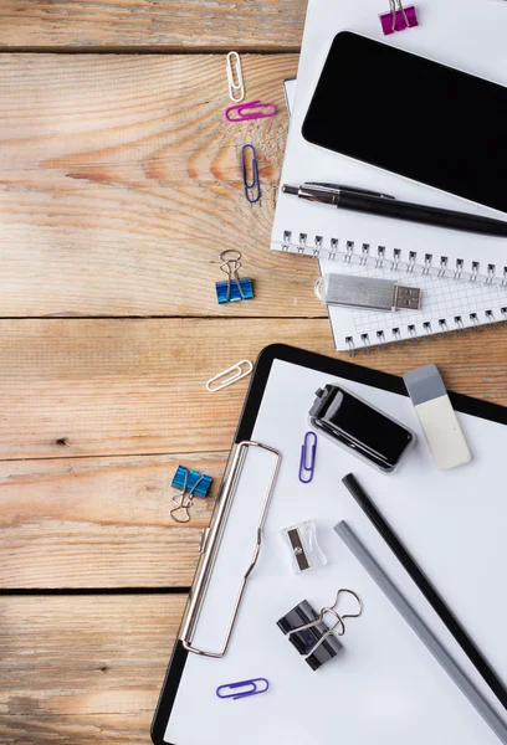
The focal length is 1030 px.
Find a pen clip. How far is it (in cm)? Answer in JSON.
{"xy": [347, 189], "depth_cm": 55.2}
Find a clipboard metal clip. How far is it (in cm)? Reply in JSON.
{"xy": [215, 546], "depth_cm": 55.8}
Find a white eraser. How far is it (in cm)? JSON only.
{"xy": [436, 417], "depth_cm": 55.5}
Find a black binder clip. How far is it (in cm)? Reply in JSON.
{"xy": [317, 630], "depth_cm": 55.2}
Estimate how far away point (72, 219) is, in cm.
56.9
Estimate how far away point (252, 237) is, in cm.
56.9
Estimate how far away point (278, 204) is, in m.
0.56
